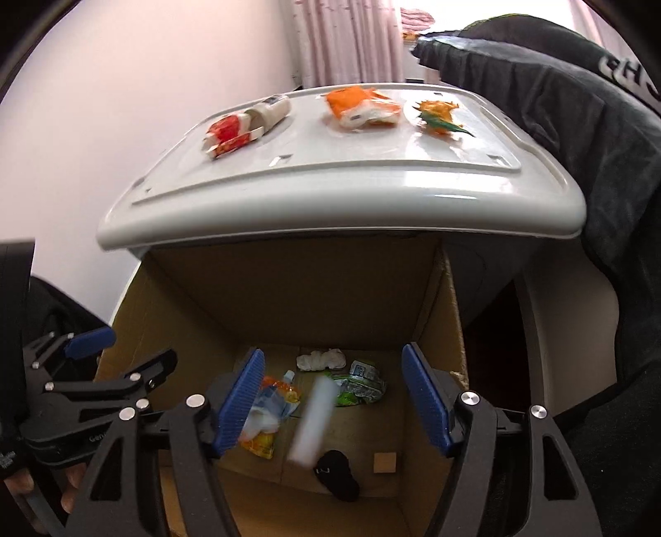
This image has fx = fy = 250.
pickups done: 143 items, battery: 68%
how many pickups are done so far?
143 items have been picked up so far.

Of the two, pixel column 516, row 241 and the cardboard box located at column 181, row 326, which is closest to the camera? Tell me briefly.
Pixel column 516, row 241 is in front.

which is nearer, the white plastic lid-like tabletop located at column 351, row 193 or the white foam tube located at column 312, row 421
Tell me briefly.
The white plastic lid-like tabletop, I think.

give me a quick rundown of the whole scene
A gripper with two blue-padded fingers is reaching over an open cardboard box that holds a few small items, including a bottle, a white cylinder and a wooden block. Behind the box is a glossy white plastic surface with some crumpled wrappers on it. There's a pale wall and a curtain in the background, and dark fabric on the right.

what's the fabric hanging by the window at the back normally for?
blocking light and giving privacy

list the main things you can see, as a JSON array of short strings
["open box", "white plastic surface", "crumpled wrappers", "plastic bottle", "white cylinder", "small wooden block", "black item", "white crumpled item", "gripper with blue pads", "curtain", "dark fabric cover"]

